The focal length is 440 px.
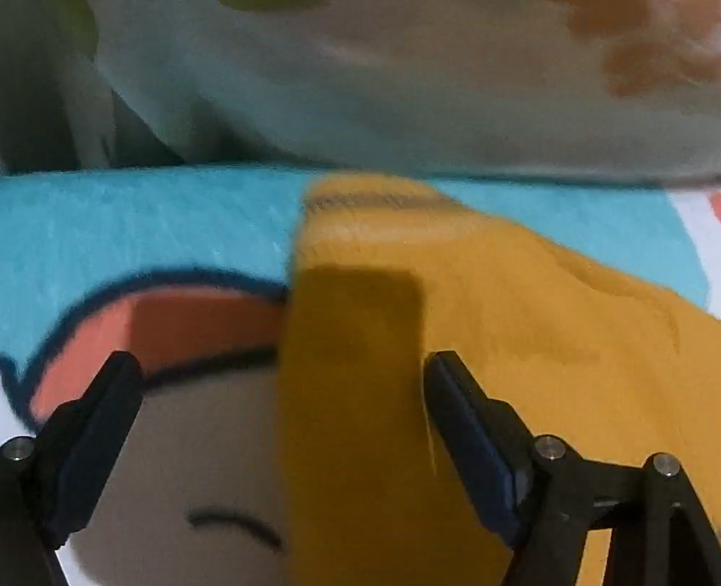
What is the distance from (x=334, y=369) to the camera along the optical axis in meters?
0.112

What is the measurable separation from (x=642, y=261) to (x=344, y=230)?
16.7 cm

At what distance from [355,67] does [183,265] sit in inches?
3.61

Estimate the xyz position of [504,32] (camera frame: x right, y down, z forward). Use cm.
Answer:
(3.8, -6.0, 8.9)

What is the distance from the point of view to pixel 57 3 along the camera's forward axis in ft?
0.262

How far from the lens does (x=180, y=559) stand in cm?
12.3

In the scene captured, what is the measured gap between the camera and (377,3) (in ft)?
0.266

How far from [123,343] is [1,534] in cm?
10.0

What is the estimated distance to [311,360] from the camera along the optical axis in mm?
113

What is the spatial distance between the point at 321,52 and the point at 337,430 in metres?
0.096

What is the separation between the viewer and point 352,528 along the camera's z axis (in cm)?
10.6

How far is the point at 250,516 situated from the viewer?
13.3cm

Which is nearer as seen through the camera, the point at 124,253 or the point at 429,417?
the point at 429,417

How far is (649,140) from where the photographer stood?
0.147 m

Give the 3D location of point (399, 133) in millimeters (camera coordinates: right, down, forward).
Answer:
(14, -53, 143)

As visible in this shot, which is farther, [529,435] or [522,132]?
[522,132]

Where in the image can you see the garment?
[506,332]

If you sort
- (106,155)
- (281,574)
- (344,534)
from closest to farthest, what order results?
(344,534), (281,574), (106,155)
